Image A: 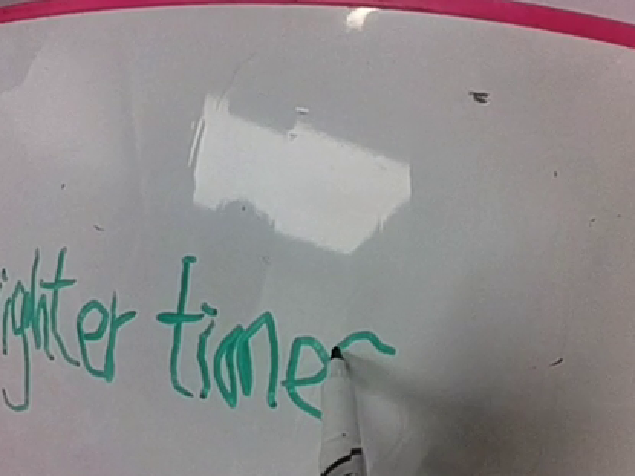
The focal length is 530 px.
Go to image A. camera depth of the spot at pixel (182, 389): 14.8 cm
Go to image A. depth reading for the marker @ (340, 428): 10.9 cm
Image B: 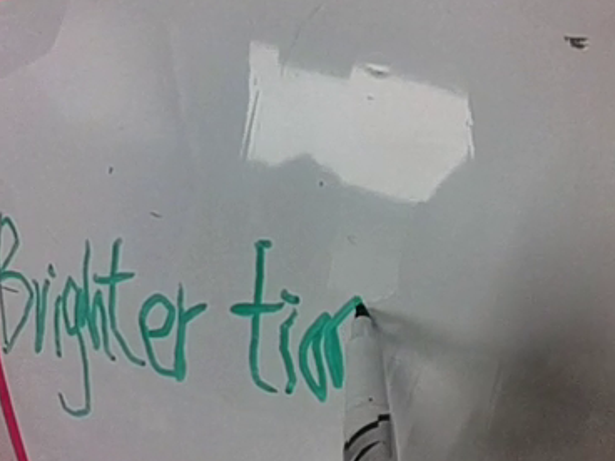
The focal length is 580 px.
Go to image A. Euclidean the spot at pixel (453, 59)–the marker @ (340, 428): 8.7 cm
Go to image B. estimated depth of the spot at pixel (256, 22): 12.6 cm
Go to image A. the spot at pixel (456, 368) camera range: 12.6 cm
